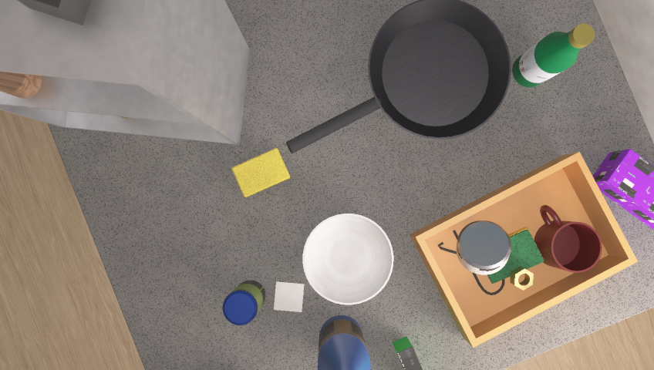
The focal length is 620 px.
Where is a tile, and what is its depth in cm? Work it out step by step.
Pixel: (288, 297)
Edges: (287, 311), (290, 283)
Size in the image = sqrt((290 - 287)^2 + (311 - 283)^2) = 28 px
Real size: about 4.8 cm
Distance = focal length * real size / size in the image = 620 * 4.8 / 28 = 106.3 cm
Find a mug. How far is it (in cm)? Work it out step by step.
Pixel: (568, 243)
Edges: (538, 230), (598, 259)
Size in the image = sqrt((598 - 538)^2 + (259 - 230)^2) = 67 px
Real size: about 10.4 cm
Distance = focal length * real size / size in the image = 620 * 10.4 / 67 = 96.2 cm
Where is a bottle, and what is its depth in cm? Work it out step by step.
Pixel: (551, 55)
Edges: (544, 37), (563, 70)
Size in the image = sqrt((563 - 544)^2 + (70 - 37)^2) = 38 px
Real size: about 5.7 cm
Distance = focal length * real size / size in the image = 620 * 5.7 / 38 = 93.0 cm
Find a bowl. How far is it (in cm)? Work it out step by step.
Pixel: (348, 259)
Edges: (347, 213), (347, 304)
Size in the image = 304 - 213 = 91 px
Real size: about 15.0 cm
Distance = focal length * real size / size in the image = 620 * 15.0 / 91 = 102.2 cm
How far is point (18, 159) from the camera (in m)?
1.936
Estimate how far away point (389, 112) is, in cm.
104.3
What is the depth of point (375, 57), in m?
1.053
